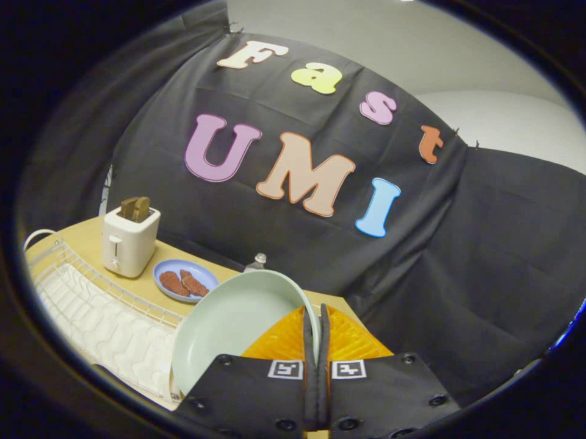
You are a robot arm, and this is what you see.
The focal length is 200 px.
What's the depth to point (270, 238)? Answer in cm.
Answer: roughly 84.3 centimetres
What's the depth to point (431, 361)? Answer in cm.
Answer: roughly 57.4 centimetres
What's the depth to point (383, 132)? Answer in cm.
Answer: roughly 87.1 centimetres
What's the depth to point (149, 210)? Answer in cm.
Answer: roughly 54.0 centimetres
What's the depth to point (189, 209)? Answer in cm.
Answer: roughly 77.5 centimetres
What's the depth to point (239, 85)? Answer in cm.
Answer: roughly 70.6 centimetres
